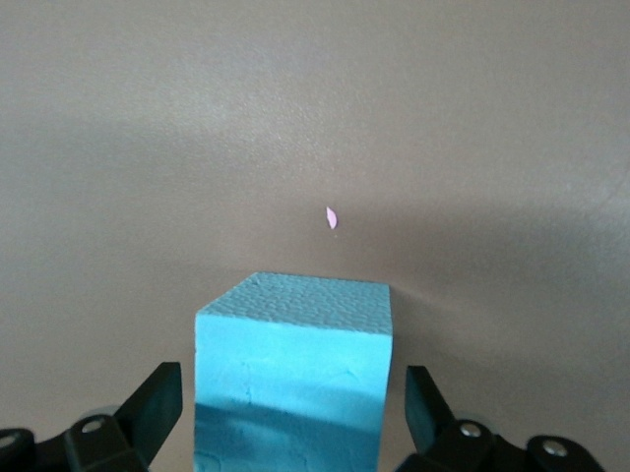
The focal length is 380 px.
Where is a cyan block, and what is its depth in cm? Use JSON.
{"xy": [293, 356], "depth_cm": 11.2}
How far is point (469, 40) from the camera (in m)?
0.14
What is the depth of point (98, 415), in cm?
10.8
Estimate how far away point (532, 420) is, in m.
0.16
